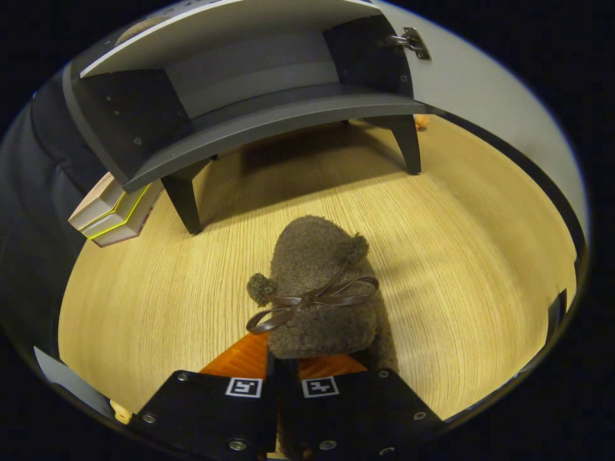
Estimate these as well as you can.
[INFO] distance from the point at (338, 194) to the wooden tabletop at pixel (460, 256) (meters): 0.159
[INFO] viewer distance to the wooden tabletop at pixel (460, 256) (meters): 0.161
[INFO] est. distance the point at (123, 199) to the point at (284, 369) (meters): 0.372
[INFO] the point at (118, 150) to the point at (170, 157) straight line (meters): 0.065
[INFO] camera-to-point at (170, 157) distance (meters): 0.152
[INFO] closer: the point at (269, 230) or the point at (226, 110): point at (269, 230)
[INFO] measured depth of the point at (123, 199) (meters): 0.251
